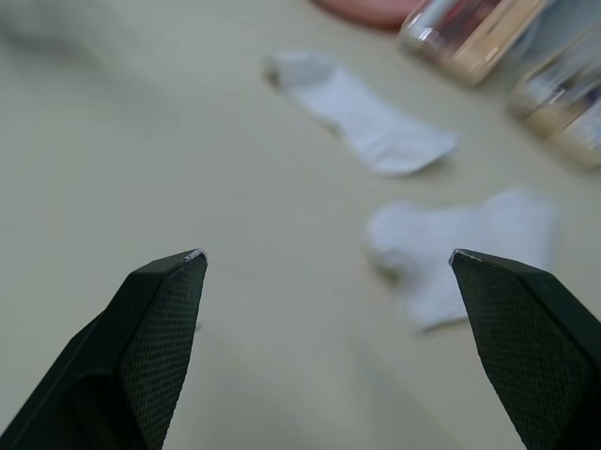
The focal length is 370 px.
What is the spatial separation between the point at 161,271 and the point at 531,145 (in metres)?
0.476

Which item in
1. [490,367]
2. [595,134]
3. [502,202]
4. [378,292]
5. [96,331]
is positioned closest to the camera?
[96,331]

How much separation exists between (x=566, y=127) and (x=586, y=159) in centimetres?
4.4

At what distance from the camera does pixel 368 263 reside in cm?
24.0

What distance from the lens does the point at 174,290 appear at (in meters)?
0.078

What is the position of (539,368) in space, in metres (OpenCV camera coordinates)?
(0.044, 0.027, 0.066)

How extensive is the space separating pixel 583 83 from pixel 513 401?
51.0 centimetres

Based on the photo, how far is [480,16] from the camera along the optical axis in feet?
1.484

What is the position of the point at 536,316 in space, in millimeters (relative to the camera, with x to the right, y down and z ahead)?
(44, 17, 67)

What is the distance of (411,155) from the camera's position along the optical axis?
32.7 cm

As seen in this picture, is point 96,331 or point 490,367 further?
point 490,367

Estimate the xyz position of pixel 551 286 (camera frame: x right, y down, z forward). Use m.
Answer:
(0.049, 0.012, 0.070)

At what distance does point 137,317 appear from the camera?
0.063 meters

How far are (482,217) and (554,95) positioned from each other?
10.16 inches

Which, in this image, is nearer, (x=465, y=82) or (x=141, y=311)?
(x=141, y=311)

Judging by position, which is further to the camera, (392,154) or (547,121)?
(547,121)

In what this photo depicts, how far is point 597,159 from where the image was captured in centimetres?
40.1

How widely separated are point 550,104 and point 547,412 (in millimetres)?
480

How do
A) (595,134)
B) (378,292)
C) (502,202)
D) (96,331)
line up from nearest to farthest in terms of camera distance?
(96,331), (378,292), (502,202), (595,134)

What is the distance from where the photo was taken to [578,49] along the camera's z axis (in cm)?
45.6

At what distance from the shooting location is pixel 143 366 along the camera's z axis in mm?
63

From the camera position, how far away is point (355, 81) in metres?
0.386

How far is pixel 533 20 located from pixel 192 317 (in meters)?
0.549
